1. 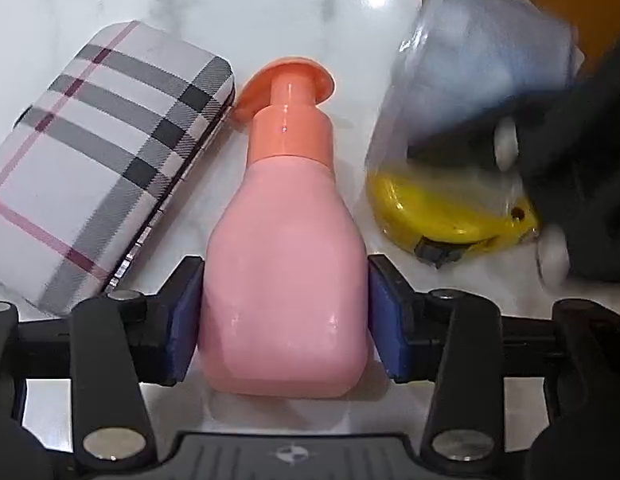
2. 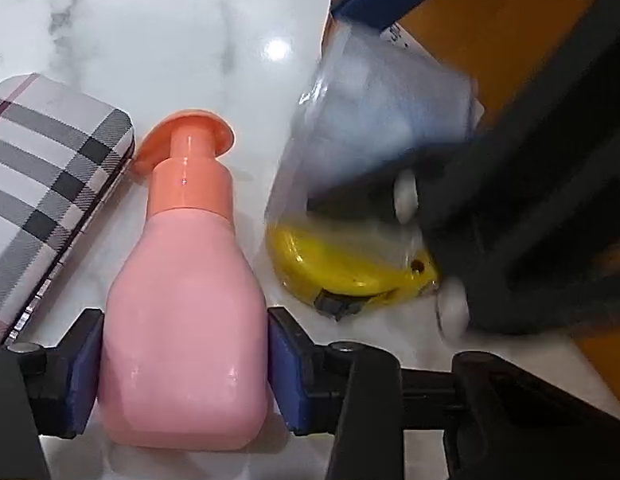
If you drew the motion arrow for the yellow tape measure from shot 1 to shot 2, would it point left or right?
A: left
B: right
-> A
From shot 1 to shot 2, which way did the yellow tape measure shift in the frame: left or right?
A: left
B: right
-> A
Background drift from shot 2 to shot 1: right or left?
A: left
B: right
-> B
